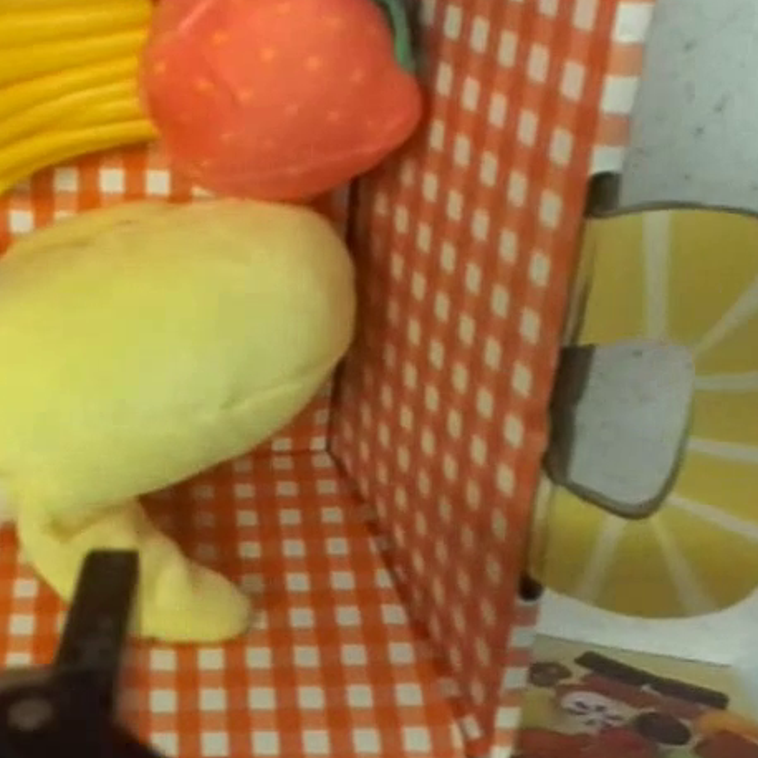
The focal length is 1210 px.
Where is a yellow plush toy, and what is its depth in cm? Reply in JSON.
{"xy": [113, 346], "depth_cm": 24.2}
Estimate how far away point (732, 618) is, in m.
0.369
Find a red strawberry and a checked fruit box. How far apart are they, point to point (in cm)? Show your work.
Red strawberry: at (275, 70), depth: about 22.1 cm
Checked fruit box: at (484, 259), depth: about 22.7 cm
Difference in the image plane: about 5.2 cm
Depth difference = 22.7 - 22.1 = 0.6 cm
Straight-line distance = sqrt(difference in the image plane^2 + depth difference^2) = sqrt(5.2^2 + 0.6^2) = 5.2 cm
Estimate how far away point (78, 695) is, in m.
0.120
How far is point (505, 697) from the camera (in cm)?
24.6
